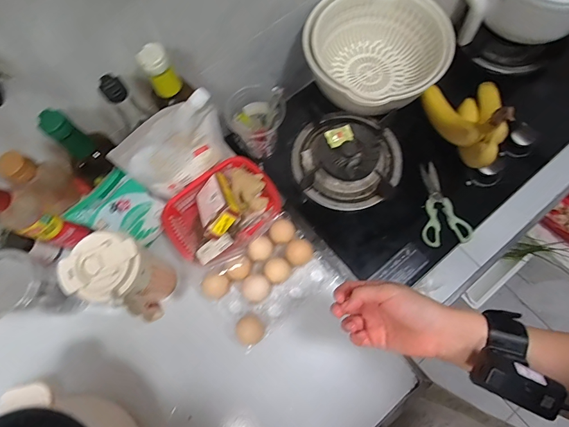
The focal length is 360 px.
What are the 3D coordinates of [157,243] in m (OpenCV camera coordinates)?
(-0.224, 0.053, 0.623)

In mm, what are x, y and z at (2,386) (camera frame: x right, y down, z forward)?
(-477, 293, 600)

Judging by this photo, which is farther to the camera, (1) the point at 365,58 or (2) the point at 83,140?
(1) the point at 365,58

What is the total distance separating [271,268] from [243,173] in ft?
0.547

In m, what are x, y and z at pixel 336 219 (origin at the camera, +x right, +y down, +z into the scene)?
(0.091, 0.010, 0.636)

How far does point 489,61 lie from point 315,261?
1.792ft

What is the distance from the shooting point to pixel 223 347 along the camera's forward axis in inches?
23.91

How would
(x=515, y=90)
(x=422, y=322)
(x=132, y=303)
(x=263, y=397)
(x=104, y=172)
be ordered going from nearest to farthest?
(x=422, y=322)
(x=132, y=303)
(x=104, y=172)
(x=263, y=397)
(x=515, y=90)

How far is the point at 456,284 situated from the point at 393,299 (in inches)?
16.01

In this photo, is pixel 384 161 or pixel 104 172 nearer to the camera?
pixel 104 172

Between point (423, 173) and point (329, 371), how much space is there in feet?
1.254

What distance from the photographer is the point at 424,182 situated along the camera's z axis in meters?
0.653

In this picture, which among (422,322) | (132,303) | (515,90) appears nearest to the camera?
(422,322)

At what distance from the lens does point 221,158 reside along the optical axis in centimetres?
62.2

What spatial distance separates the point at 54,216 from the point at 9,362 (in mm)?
288

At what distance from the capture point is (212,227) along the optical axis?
0.526 m

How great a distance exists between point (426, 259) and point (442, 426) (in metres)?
0.243

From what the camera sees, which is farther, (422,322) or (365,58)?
(365,58)

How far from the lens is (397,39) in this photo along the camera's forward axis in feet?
2.283

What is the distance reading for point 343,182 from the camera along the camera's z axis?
653 millimetres

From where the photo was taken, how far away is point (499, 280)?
1.182m

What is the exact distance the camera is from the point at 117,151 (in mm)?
464

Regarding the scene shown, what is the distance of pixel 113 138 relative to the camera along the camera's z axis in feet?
1.749
